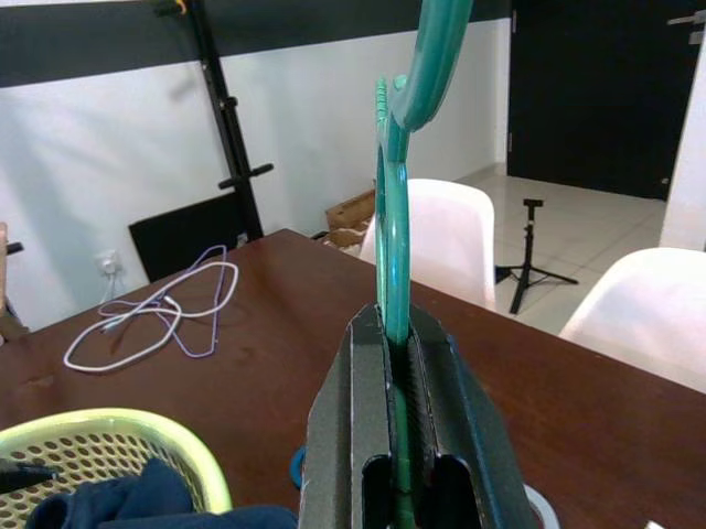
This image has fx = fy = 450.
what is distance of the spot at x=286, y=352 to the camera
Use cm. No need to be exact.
56 cm
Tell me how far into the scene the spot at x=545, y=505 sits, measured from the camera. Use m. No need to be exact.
0.32 m
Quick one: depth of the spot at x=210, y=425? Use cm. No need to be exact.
46 cm
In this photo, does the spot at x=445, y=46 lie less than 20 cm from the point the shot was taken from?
yes
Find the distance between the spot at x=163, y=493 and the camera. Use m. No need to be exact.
0.28 m
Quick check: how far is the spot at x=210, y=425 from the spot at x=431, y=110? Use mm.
459 mm
